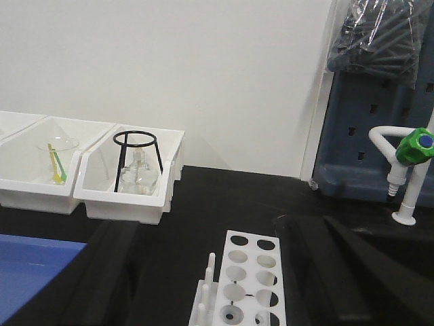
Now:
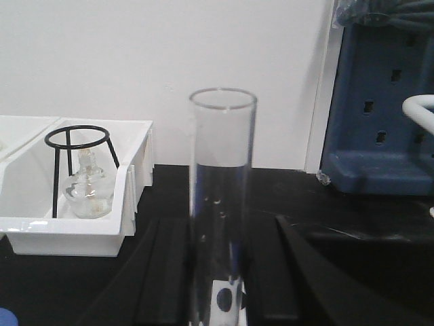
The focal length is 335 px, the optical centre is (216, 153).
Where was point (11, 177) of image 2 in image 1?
[90, 163]
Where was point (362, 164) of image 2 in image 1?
[344, 175]
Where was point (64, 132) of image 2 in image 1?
[124, 135]
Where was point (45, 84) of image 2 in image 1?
[105, 97]
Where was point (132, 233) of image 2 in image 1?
[168, 211]
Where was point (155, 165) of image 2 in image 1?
[184, 165]
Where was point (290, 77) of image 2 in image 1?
[292, 104]
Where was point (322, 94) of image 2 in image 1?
[316, 119]
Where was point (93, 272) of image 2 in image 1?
[142, 233]
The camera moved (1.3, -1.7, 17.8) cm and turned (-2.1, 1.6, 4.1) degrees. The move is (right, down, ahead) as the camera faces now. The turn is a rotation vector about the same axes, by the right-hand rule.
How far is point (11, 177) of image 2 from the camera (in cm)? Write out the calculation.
In image 1: (90, 163)
Lens distortion: small
Corrected for the turn = (90, 163) rotated by (2.1, -1.6, -4.1) degrees = (80, 160)
Shift in x = 80 - 11 = 69 px
Pixels from centre = 80 - 216 = -136 px
Depth = (focal length * move right - pixels from centre * move ahead) / shift = (335 * 1.3 - (-136) * 17.8) / 69 = (435.5 - (-2420.8)) / 69 = 2856.3 / 69 = 41.4 cm
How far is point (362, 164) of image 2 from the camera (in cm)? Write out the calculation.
In image 1: (344, 175)
Lens distortion: small
Corrected for the turn = (344, 175) rotated by (2.1, -1.6, -4.1) degrees = (334, 154)
Shift in x = 334 - 362 = -28 px
Pixels from centre = 334 - 216 = 118 px
Depth = (focal length * move right - pixels from centre * move ahead) / shift = (335 * 1.3 - 118 * 17.8) / (-28) = (435.5 - 2100.4) / (-28) = -1664.9 / (-28) = 59.5 cm
